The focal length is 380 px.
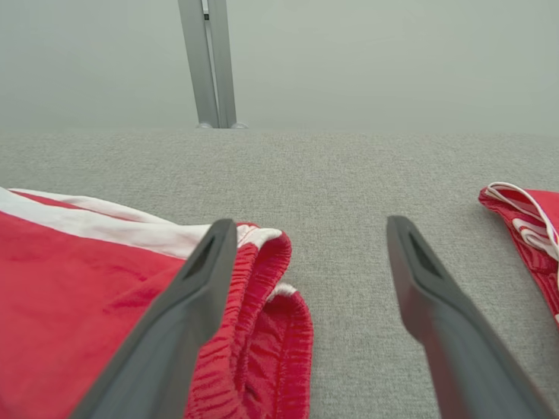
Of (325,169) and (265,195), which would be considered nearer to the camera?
(265,195)

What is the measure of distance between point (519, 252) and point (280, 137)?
10.06 inches

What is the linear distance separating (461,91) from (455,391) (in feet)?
2.355

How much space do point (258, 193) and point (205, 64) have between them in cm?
45.4

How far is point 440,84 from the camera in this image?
26.06 inches

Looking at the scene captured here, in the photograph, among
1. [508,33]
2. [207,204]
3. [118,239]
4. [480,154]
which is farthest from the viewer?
[508,33]

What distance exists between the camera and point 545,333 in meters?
0.205

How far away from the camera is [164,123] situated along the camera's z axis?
2.455 feet

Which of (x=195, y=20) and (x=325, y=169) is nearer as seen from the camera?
(x=325, y=169)

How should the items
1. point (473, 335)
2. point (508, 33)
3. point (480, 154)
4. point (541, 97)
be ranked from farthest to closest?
point (541, 97)
point (508, 33)
point (480, 154)
point (473, 335)

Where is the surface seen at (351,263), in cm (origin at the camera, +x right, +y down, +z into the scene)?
(4.8, 3.6, 24.9)

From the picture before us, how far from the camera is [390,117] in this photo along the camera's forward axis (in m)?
0.707

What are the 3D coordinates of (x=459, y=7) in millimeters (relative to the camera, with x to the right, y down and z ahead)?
(293, -330, 583)

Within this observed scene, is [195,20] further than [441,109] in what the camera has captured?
No

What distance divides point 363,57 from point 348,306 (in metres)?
0.543

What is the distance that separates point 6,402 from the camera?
161 mm

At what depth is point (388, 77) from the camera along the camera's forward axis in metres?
0.660

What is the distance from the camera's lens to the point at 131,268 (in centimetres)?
20.5

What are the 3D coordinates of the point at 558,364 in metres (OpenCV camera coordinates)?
(0.148, 0.083, 0.192)

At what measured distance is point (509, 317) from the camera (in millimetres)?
214

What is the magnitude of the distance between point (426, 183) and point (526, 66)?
0.491m

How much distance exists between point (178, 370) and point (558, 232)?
25.2 cm

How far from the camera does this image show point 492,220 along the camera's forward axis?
28.3 cm
